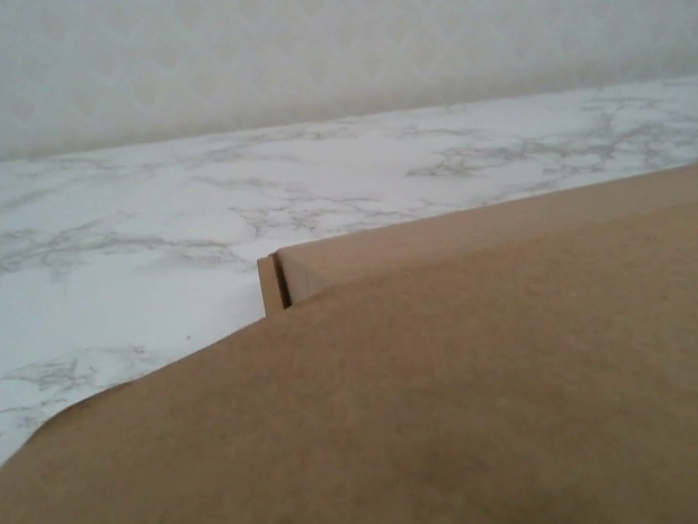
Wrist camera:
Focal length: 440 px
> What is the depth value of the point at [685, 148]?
About 0.396 m from the camera.
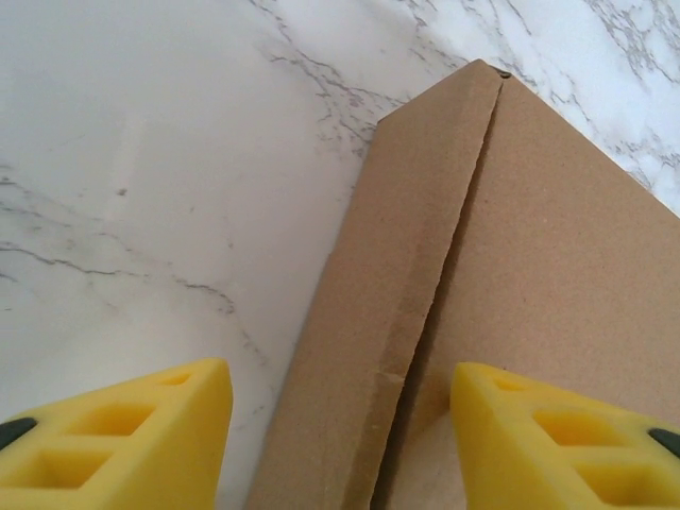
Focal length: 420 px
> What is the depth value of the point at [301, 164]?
About 0.133 m from the camera.
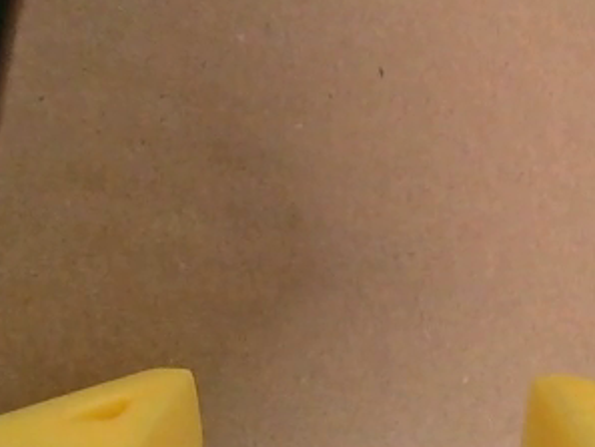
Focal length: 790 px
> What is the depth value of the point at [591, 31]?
About 0.178 m from the camera.
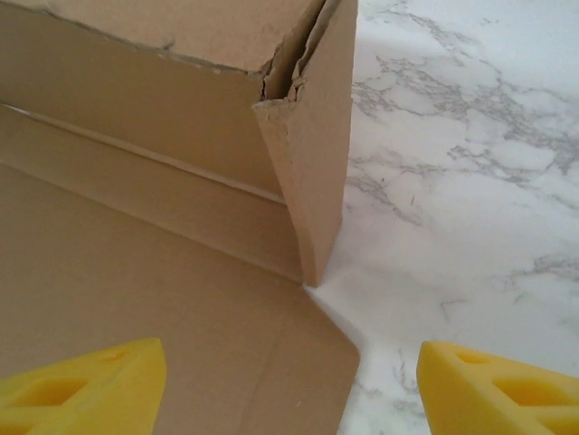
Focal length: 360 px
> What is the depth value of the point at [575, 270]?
About 0.206 m from the camera.
